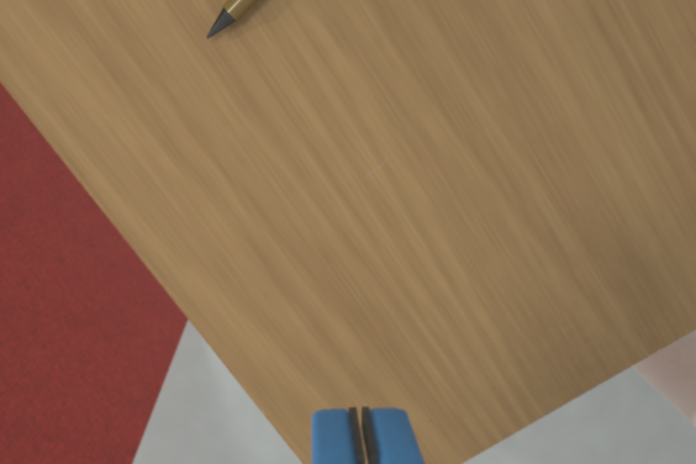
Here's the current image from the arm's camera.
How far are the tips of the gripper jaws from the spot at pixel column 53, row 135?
29.6 cm.
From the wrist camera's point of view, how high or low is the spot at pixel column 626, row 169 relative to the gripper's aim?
Up 0.4 cm.
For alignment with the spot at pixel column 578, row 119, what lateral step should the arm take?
Right 14.6 cm.
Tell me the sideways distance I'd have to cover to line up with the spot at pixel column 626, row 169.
Right 17.7 cm.
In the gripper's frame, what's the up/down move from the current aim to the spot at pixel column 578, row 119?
Up 3.3 cm.
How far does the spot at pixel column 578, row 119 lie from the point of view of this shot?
35.9 cm.
